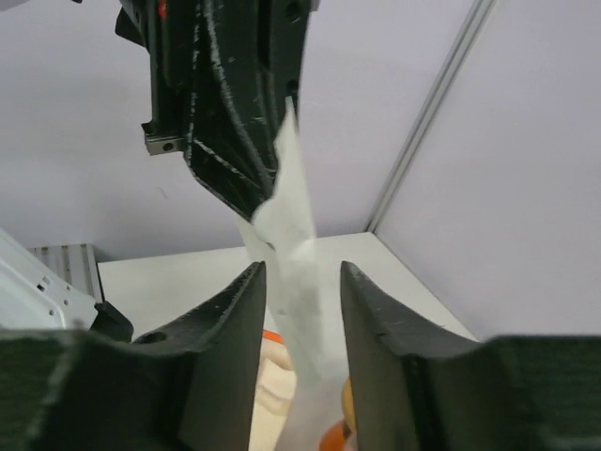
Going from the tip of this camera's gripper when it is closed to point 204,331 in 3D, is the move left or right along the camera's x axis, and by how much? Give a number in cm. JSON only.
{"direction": "left", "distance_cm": 2.1}

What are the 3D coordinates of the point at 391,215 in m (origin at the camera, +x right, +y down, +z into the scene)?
(0.246, -0.034, 1.047)

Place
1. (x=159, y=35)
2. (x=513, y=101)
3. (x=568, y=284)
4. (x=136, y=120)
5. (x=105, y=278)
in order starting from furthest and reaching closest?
(x=513, y=101) > (x=568, y=284) > (x=105, y=278) > (x=136, y=120) > (x=159, y=35)

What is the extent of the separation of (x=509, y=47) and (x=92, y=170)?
2.765ft

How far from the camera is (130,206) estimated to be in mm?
685

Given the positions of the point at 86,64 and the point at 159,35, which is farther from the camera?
the point at 86,64

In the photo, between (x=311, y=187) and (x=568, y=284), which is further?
(x=311, y=187)

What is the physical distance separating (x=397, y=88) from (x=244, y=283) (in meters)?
0.83

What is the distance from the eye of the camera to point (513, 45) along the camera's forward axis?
2.458 feet

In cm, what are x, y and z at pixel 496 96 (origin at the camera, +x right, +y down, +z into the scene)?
(41.3, -28.3, 78.4)

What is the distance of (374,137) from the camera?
89.7 centimetres

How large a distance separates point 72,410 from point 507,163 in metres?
0.88

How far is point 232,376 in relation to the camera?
8.4cm

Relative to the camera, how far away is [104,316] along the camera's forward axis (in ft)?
1.37

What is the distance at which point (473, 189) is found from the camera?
838 mm

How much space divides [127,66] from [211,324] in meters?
0.59

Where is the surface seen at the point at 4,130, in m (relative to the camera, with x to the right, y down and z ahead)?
(-0.428, -0.139, 0.518)

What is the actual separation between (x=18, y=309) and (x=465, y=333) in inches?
32.15

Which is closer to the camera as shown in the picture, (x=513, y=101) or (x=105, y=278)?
(x=105, y=278)

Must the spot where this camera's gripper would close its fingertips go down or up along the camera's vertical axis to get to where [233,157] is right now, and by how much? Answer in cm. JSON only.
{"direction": "up", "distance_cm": 5.2}

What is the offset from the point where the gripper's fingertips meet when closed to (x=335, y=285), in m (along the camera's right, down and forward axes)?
(0.071, 0.111, 0.672)

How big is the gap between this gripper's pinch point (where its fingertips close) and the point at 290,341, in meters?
0.05

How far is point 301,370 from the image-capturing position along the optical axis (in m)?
0.19

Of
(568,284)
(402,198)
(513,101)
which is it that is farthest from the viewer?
(402,198)

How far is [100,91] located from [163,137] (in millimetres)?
445

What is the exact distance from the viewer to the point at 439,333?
3.00 inches

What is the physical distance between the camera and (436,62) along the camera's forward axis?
847mm
